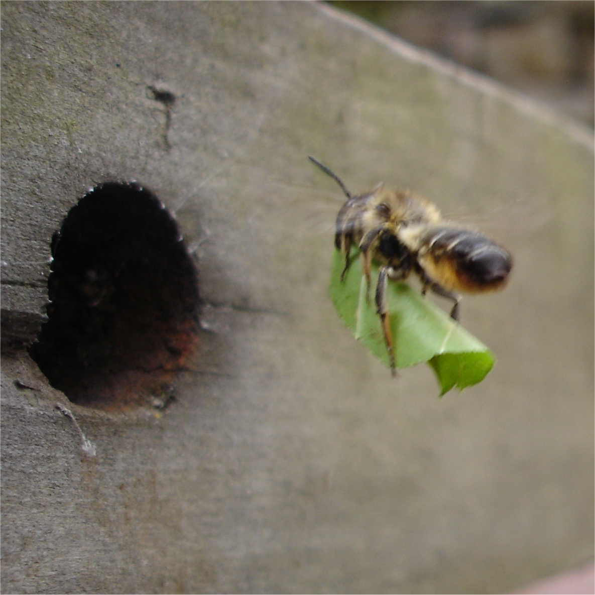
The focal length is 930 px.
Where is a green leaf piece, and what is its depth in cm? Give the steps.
Position in the image: (408, 328)
Endpoints: (331, 277), (485, 376)
Size in the image = √((485 - 331)² + (376 - 277)²) = 183 px
True size ≈ 1.1 cm
Distance from the camera = focal length · true size / size in the image = 930 · 1.1 / 183 = 5.6 cm
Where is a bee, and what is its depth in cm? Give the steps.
Position in the image: (414, 249)
Endpoints: (309, 158), (500, 288)
Size in the image = √((500 - 309)² + (288 - 158)²) = 231 px
True size ≈ 1.4 cm
Distance from the camera = focal length · true size / size in the image = 930 · 1.4 / 231 = 5.6 cm
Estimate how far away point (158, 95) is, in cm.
5.7
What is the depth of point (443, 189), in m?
0.077
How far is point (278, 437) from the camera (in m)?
0.064
